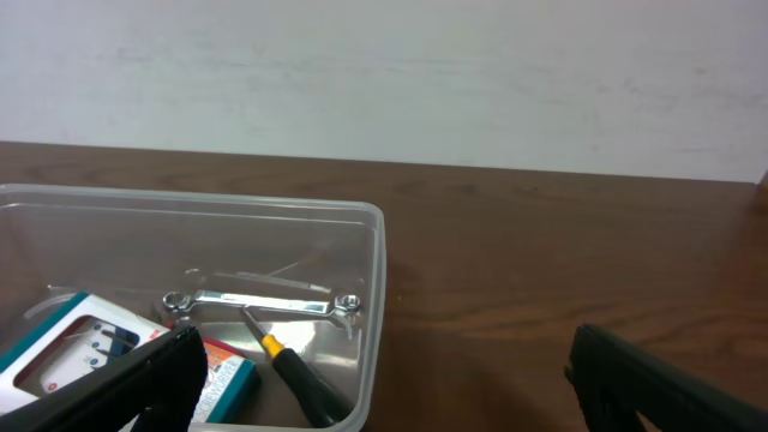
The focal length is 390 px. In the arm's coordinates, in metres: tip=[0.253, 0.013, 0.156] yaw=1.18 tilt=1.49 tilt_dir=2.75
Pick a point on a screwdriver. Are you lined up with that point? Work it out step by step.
Screwdriver: at (324, 406)
Where the gripper would land if lowered straight down: below the picture
Gap right in the picture ≈ -0.035 m
Gap up in the picture ≈ 0.087 m
Picture right, in the arm's axes = (cos(yaw), sin(yaw)) = (cos(1.18), sin(1.18)) = (0.381, 0.925)
Picture up, in the arm's axes = (-sin(yaw), cos(yaw)) = (-0.925, 0.381)
Move = gap right × picture right + gap up × picture up = -0.035 × (0.381, 0.925) + 0.087 × (-0.925, 0.381) = (-0.094, 0.001) m
Goal = tip + move = (0.253, 0.013) + (-0.094, 0.001) = (0.159, 0.014) m
Length of the move = √((-0.094)² + 0.001²) = 0.094 m
Lined up (within 0.02 m)? 0.094 ≥ 0.02, so no
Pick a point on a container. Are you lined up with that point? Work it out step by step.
Container: at (124, 245)
Where the gripper would land if lowered straight down: below the picture
Gap right in the picture ≈ -0.217 m
Gap up in the picture ≈ 0.203 m
Picture right, in the arm's axes = (cos(yaw), sin(yaw)) = (cos(1.18), sin(1.18)) = (0.381, 0.925)
Picture up, in the arm's axes = (-sin(yaw), cos(yaw)) = (-0.925, 0.381)
Move = gap right × picture right + gap up × picture up = -0.217 × (0.381, 0.925) + 0.203 × (-0.925, 0.381) = (-0.270, -0.123) m
Goal = tip + move = (0.253, 0.013) + (-0.270, -0.123) = (-0.017, -0.110) m
Length of the move = √((-0.270)² + (-0.123)²) = 0.297 m
Lined up (within 0.02 m)? 0.297 ≥ 0.02, so no
